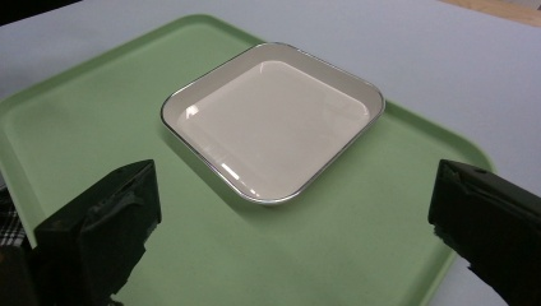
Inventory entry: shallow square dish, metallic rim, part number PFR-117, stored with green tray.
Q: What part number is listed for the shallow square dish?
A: PFR-117
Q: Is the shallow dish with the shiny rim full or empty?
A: Empty
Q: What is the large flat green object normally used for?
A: Carrying or holding items
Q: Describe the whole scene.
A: A shallow off-white square dish with a shiny metallic rim sits on a pale green tray. The tray rests on a light grey surface, and two dark gripper fingers reach in from the left and right edges.
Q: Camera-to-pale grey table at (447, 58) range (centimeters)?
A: 29.4 centimetres.
